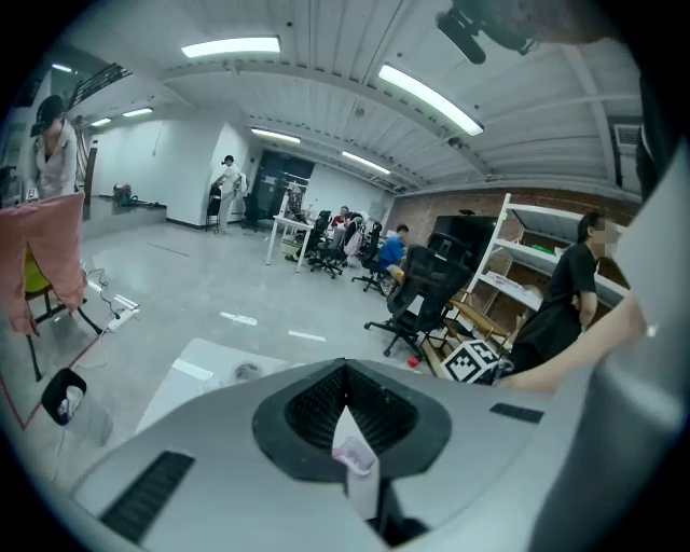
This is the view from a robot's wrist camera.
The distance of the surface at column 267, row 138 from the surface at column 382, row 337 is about 18.4 feet.
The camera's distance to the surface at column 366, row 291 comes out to 9.2 feet.
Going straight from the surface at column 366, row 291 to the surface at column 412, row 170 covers 11.1 feet.
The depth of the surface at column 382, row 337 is 5.4 feet.
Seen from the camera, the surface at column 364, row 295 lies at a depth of 8.6 feet.
